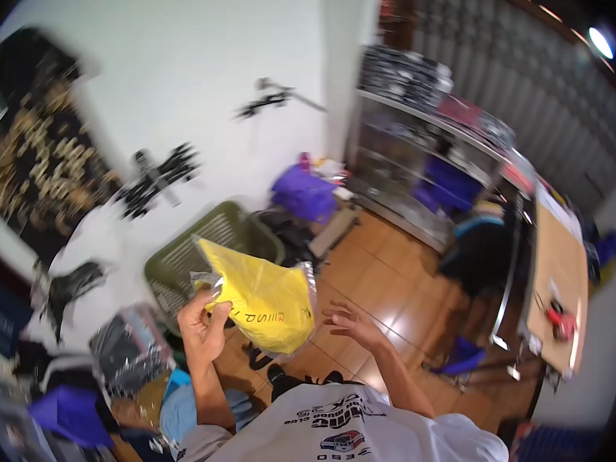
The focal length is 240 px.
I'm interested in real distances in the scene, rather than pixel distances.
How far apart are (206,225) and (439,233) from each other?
162.6 centimetres

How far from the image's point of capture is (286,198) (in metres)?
1.626

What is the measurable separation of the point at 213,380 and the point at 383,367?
0.350 meters

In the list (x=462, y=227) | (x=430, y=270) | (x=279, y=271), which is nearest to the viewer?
(x=279, y=271)

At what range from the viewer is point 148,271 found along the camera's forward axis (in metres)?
0.843

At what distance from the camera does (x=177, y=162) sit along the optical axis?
0.761 meters

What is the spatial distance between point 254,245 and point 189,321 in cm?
93.8

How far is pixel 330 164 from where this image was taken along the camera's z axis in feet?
5.216

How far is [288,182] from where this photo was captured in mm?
1500

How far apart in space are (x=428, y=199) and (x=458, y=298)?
0.791 meters

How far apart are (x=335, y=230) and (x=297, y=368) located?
3.232 feet

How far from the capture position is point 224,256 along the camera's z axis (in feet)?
0.957

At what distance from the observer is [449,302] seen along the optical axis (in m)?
1.478

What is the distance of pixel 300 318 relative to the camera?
456 mm

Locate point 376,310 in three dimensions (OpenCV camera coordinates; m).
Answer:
(0.490, 0.556, 1.551)

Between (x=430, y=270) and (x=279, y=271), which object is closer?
(x=279, y=271)

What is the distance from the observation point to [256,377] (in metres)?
1.264

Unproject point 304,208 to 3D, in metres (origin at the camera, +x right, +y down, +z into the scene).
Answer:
(-0.020, -0.141, 1.503)

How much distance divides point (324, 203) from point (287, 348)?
0.982 meters

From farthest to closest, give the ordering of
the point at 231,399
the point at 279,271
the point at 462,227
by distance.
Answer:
1. the point at 462,227
2. the point at 231,399
3. the point at 279,271

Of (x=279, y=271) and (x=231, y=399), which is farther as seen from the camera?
(x=231, y=399)

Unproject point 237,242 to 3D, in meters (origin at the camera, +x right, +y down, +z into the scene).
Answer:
(-0.356, 0.058, 1.151)

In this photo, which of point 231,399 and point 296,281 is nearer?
point 296,281
